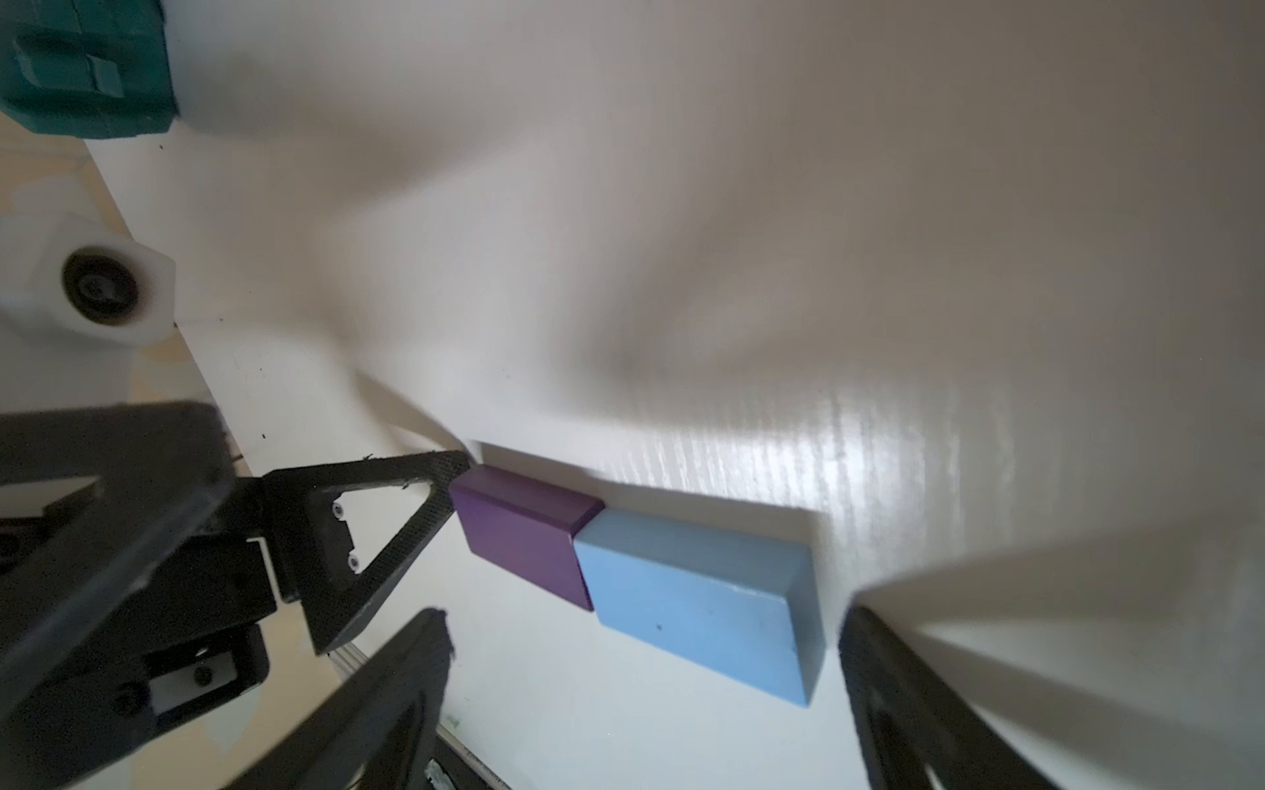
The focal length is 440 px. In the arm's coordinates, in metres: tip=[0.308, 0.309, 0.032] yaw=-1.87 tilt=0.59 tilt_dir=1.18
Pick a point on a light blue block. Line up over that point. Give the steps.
Light blue block: at (698, 615)
Where the gripper would land: (665, 605)
Gap right in the picture ≈ 0.009 m
Gap up in the picture ≈ 0.003 m
Picture right, in the arm's axes = (cos(yaw), sin(yaw)) = (cos(-1.87), sin(-1.87)) = (-0.295, -0.956)
Picture up, in the arm's axes = (-sin(yaw), cos(yaw)) = (0.956, -0.295)
Move = gap right × picture right + gap up × picture up = 0.009 × (-0.295, -0.956) + 0.003 × (0.956, -0.295) = (0.000, -0.009) m
Target = tip + move = (0.308, 0.309) + (0.000, -0.009) = (0.308, 0.300) m
Length of the move = √(0.000² + (-0.009)²) = 0.009 m
Lined up before moving (within 0.02 m)? 0.009 < 0.02, so yes
